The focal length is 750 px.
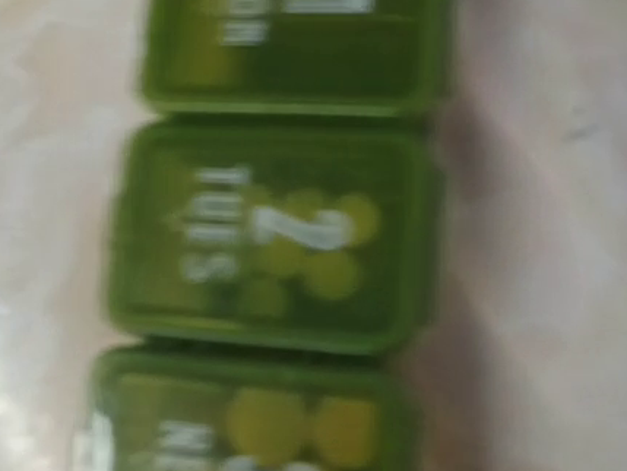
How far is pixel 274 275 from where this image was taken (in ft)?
0.290

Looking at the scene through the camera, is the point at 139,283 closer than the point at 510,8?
Yes

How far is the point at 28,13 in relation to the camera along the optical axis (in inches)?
5.16

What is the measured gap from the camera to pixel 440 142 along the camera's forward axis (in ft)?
0.373

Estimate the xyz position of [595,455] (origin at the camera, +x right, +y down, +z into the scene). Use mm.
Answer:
(40, 31, 100)

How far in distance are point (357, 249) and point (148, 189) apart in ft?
0.092

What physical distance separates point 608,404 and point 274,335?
0.051 m

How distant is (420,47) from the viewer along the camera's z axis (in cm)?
9.3

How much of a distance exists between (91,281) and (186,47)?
0.141 feet

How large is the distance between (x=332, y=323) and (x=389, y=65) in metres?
0.033

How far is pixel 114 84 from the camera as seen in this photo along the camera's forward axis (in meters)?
0.125

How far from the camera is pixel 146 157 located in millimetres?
95

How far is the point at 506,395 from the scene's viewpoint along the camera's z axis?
104 millimetres

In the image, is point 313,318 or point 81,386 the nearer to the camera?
point 313,318

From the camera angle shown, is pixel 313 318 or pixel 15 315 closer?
pixel 313 318

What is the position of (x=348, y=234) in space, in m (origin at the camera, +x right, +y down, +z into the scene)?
(0.004, 0.000, 0.088)

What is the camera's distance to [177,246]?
9.1cm

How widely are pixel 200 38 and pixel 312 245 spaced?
0.105ft

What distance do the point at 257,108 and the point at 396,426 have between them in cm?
4.2

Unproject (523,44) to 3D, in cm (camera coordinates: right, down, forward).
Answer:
(3.3, -3.0, 11.5)

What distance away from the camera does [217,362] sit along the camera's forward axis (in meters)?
0.088
